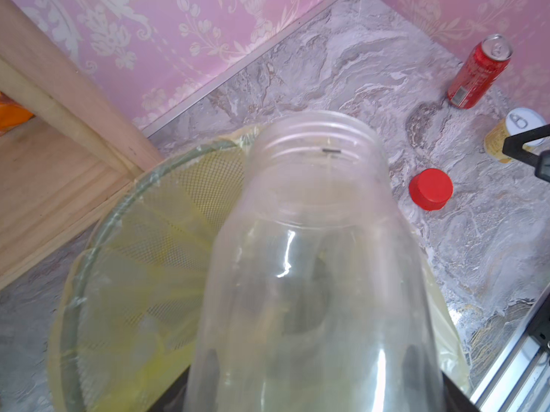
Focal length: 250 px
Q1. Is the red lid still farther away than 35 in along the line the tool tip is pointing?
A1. no

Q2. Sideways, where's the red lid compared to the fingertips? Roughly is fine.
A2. right 9 in

